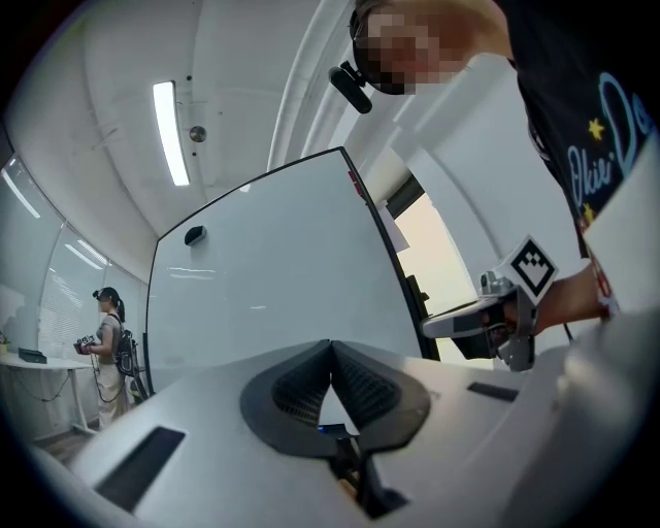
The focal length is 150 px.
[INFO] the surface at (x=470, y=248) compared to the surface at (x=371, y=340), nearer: The surface at (x=371, y=340)
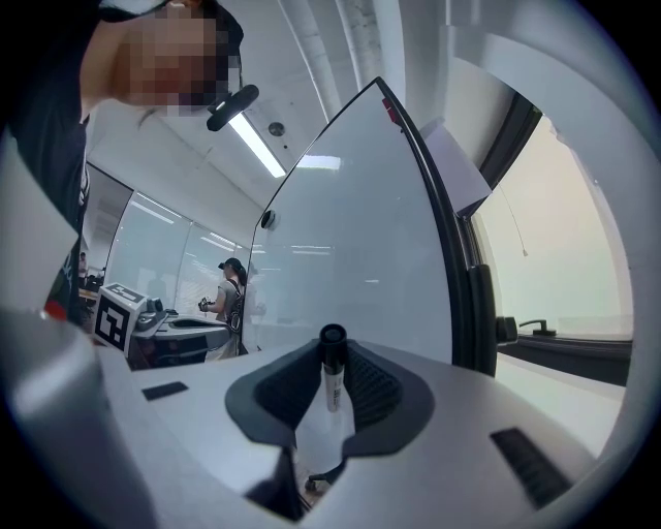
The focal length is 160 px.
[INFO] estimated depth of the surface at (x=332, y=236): 12.1 inches
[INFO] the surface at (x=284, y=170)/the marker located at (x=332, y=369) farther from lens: The surface at (x=284, y=170)
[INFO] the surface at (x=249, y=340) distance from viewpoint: 30.1 inches
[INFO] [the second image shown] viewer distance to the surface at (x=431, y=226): 6.2 inches
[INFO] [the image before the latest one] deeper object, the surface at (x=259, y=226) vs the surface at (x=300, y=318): The surface at (x=259, y=226)
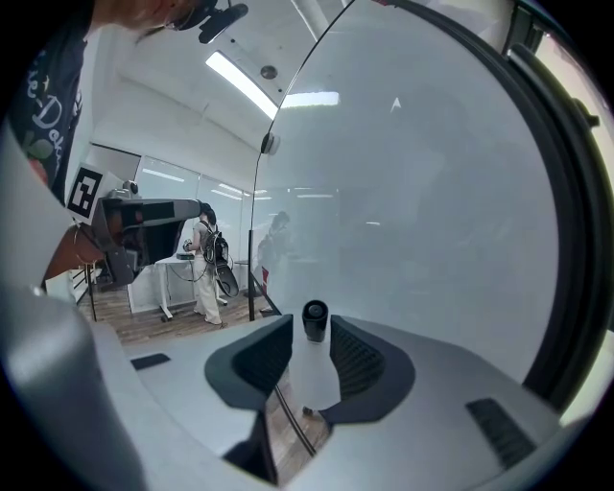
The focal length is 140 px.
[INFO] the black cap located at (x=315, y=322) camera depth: 3.7 inches
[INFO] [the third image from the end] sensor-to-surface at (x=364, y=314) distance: 14.1 inches
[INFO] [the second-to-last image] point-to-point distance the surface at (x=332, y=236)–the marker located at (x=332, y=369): 9.6 inches
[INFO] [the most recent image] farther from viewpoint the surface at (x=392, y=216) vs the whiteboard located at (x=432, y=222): The surface at (x=392, y=216)
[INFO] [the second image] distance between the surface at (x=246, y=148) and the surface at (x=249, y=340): 113.5 inches
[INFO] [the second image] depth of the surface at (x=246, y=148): 81.3 inches
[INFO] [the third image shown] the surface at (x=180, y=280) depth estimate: 76.8 inches
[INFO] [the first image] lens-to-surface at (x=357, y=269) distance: 15.5 inches
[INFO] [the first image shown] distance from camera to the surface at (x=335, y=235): 17.2 inches
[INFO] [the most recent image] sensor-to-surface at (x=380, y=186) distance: 5.0 inches
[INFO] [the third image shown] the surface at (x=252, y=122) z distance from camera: 90.8 inches
